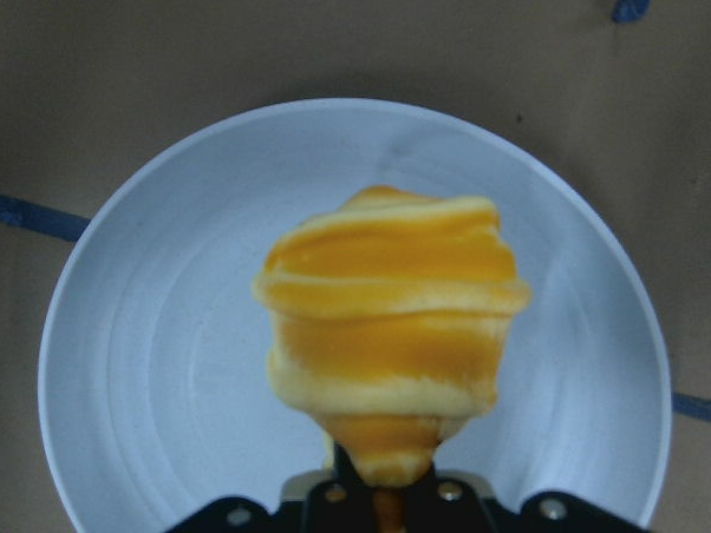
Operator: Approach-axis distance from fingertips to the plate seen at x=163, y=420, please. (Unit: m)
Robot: 0.041 m along the approach axis.
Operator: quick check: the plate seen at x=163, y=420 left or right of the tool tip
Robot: Left.
